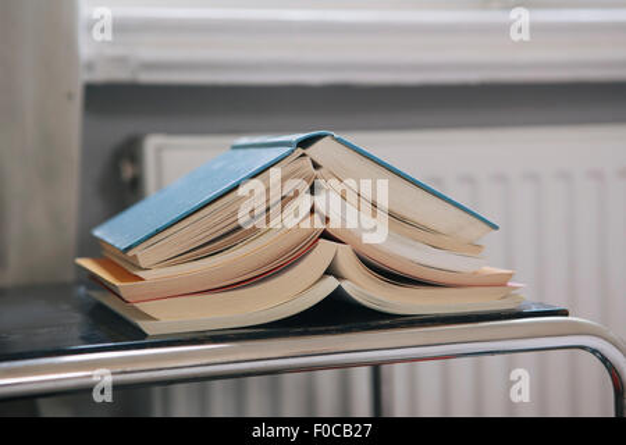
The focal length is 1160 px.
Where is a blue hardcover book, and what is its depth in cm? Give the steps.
Location: (223, 184)
Opposite edges: (92, 231), (493, 223)
Apparent size = √((493 − 92)² + (231 − 223)²) = 401 px
Actual size ≈ 23.3 cm
Depth = focal length × actual size / apparent size = 1160 × 23.3 / 401 = 67.4 cm
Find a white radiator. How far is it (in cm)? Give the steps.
Location: (533, 242)
Opposite edges: (153, 392), (625, 213)
Apparent size = √((625 − 153)² + (392 − 213)²) = 505 px
Actual size ≈ 43.7 cm
Depth = focal length × actual size / apparent size = 1160 × 43.7 / 505 = 100.4 cm
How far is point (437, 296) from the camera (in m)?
0.645
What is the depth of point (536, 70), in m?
1.024
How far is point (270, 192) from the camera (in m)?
0.625
